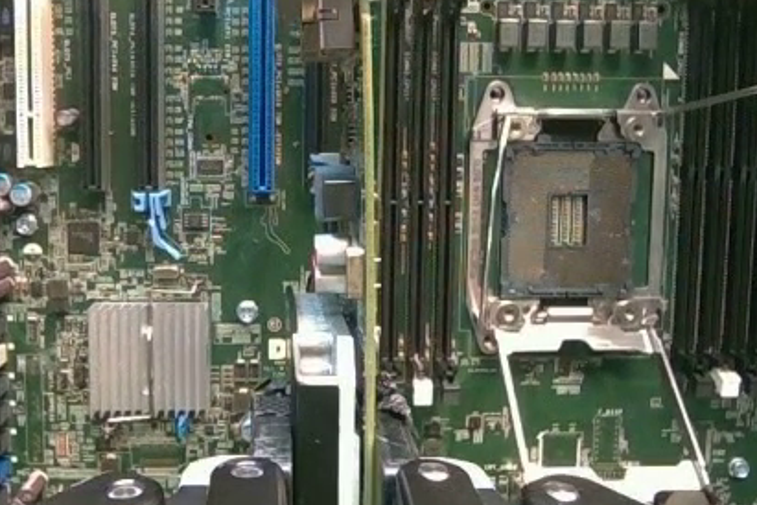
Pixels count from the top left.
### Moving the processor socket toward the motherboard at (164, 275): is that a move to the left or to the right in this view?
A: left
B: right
A: left

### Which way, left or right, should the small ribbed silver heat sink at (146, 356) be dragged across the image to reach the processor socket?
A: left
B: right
B: right

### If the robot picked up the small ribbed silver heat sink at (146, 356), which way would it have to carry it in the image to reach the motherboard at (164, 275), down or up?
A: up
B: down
A: up

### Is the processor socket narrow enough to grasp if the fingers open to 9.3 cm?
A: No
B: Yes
B: Yes

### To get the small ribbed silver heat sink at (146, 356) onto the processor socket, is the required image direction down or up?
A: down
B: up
B: up

